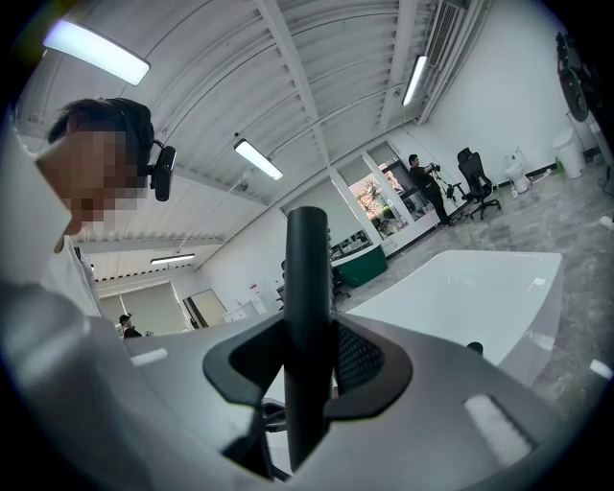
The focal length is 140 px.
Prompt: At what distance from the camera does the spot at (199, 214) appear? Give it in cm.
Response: roughly 249.2 cm

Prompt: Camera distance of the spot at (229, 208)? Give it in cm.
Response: roughly 298.2 cm

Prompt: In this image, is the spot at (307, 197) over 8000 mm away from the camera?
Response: no

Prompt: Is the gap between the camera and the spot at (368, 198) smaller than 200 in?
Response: yes

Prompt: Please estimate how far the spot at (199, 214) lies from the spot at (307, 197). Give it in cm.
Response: roughly 256.8 cm

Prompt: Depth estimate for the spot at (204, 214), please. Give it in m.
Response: roughly 2.602 m

